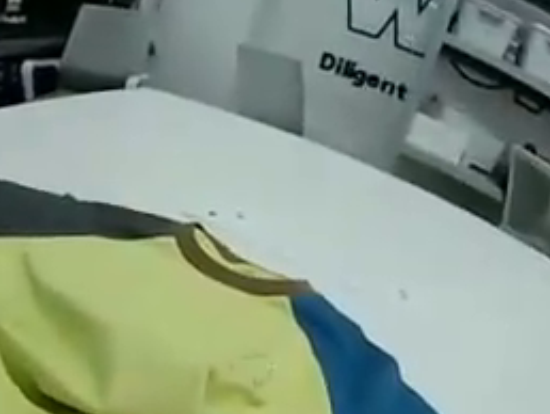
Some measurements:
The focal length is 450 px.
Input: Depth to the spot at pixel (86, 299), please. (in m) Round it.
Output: 0.28 m.
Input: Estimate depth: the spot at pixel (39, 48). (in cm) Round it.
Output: 193 cm.
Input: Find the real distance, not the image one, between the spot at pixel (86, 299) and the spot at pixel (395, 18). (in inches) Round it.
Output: 98 in.
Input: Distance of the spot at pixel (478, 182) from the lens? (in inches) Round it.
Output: 74 in.
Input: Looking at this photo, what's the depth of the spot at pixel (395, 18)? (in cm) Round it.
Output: 235 cm.
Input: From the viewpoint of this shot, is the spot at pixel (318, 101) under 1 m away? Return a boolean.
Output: False
